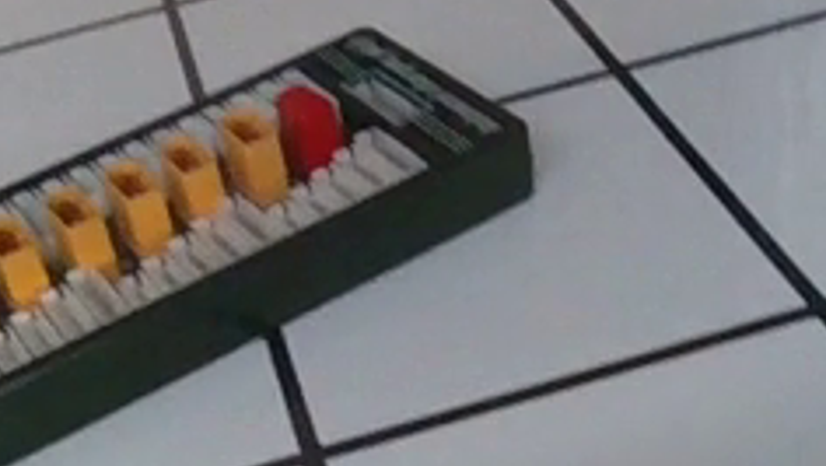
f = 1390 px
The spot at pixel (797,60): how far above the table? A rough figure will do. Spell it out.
Zero centimetres
